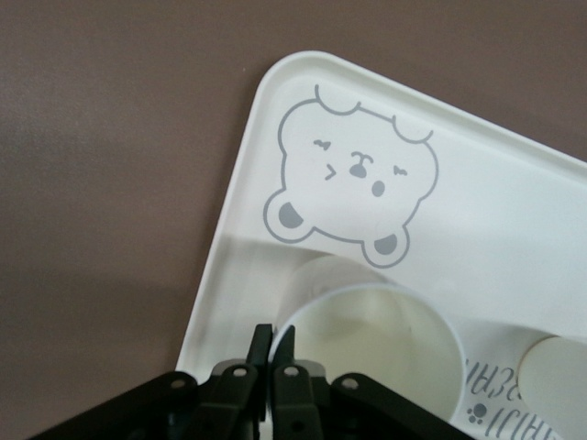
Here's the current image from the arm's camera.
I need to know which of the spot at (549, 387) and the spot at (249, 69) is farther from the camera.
That would be the spot at (549, 387).
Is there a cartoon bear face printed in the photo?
Yes, there is.
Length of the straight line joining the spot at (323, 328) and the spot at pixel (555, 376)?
approx 15.6cm
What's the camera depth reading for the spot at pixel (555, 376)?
Around 22.8cm.
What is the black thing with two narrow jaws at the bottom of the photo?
It is a gripper.
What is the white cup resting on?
The cup is on a white tray.
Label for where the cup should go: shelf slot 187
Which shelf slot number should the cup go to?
Slot 187
